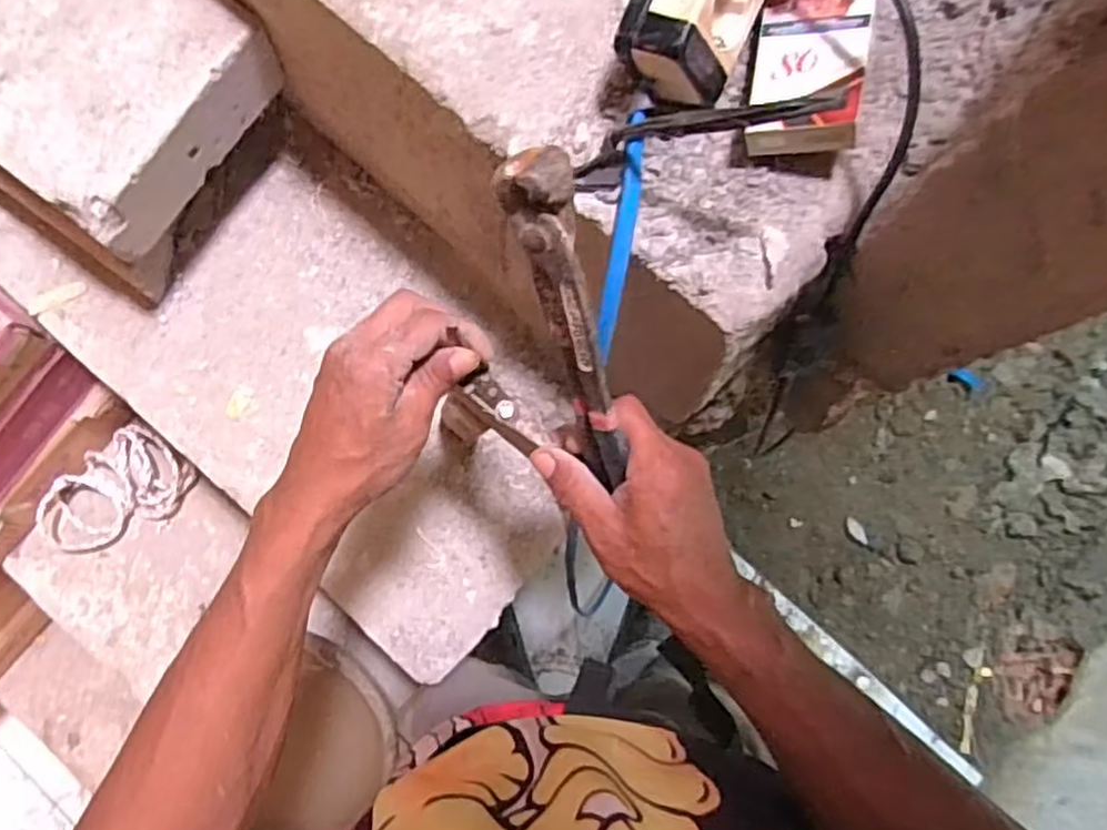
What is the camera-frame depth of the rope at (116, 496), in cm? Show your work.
Opposite edges: (53, 546), (173, 449)
Physical span parallel to the image plane ≈ 18.1 cm
Span in the image = sqrt((173 - 53)^2 + (546 - 449)^2) = 154 px
Focal length ≈ 760 px
Distance = focal length * physical span / span in the image = 760 * 18.1 / 154 = 89.3 cm
